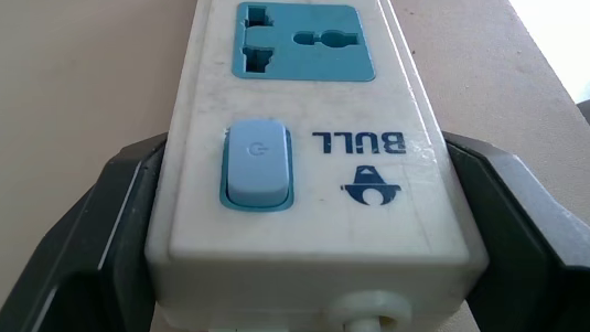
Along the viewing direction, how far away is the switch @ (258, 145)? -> 0.08 m, roughly.
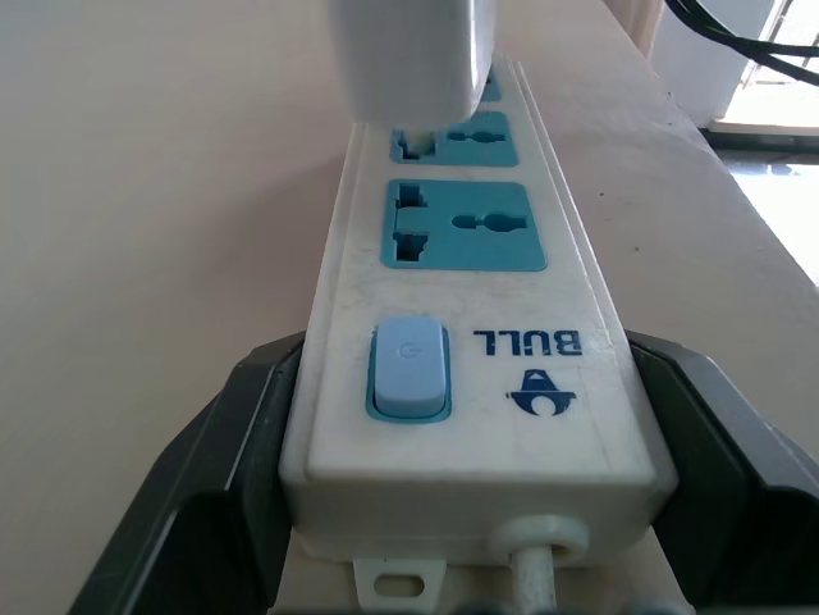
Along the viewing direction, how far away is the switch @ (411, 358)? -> 0.08 m, roughly.
